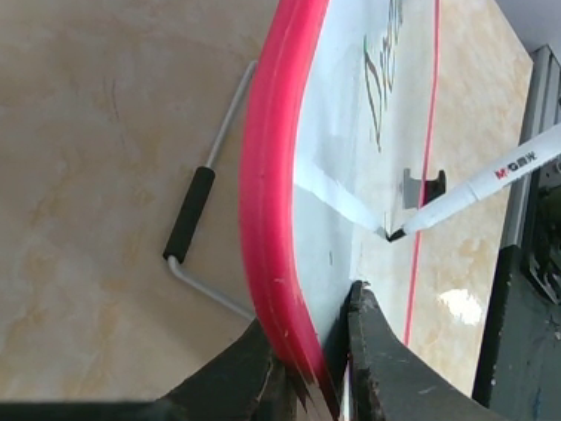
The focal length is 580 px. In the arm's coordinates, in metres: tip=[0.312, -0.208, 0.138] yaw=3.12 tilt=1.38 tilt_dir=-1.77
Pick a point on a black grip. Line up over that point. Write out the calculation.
Black grip: at (195, 200)
Where the gripper would land: (113, 376)
Offset right in the image ≈ 0.026 m
Offset up in the image ≈ 0.088 m
Image right, in the arm's axes = (cos(yaw), sin(yaw)) = (cos(3.12), sin(3.12)) = (-1.000, 0.022)
Image up, in the arm's axes = (-sin(yaw), cos(yaw)) = (-0.022, -1.000)
Move = offset right × image right + offset up × image up = 0.026 × (-1.000, 0.022) + 0.088 × (-0.022, -1.000) = (-0.028, -0.087) m
Goal = tip + move = (0.312, -0.208) + (-0.028, -0.087) = (0.284, -0.295) m
Distance to move = √((-0.028)² + (-0.087)²) = 0.091 m
Lined up before moving (within 0.02 m)? 0.091 ≥ 0.02, so no
